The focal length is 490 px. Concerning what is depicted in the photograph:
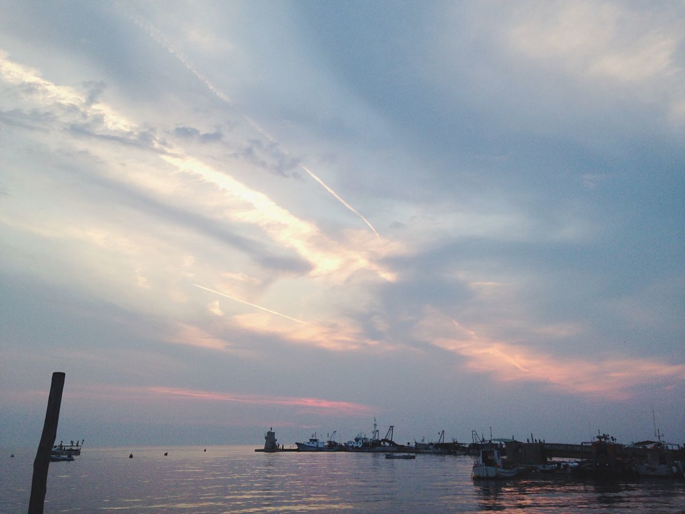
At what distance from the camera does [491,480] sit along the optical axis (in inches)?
2901

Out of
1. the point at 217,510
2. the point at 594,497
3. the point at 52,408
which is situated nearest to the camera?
the point at 52,408

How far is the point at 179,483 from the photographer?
7300 centimetres

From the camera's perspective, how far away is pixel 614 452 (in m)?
77.7

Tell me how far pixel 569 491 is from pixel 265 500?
121ft

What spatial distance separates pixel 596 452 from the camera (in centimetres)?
7906

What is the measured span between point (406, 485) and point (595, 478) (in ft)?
105

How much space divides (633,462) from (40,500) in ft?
280

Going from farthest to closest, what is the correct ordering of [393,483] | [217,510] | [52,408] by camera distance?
[393,483], [217,510], [52,408]

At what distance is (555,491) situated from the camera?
59938 millimetres

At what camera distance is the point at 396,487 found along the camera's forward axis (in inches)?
2616

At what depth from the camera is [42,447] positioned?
22.0 meters

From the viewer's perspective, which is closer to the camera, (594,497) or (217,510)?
(217,510)

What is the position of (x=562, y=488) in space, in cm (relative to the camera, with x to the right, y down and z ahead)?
(2860, 2999, 6362)

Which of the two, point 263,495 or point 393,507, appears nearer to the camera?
point 393,507

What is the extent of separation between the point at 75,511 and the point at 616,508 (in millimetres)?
49590

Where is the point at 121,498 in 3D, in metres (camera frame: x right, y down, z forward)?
(-24.90, 27.19, 55.25)

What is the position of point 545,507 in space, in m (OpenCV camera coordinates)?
(19.01, 23.53, 45.97)

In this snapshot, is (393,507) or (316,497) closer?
(393,507)

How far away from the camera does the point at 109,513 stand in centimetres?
4428

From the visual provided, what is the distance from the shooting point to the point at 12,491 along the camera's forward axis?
207 ft

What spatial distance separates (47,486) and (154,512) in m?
32.9

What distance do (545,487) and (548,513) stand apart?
25.2 metres
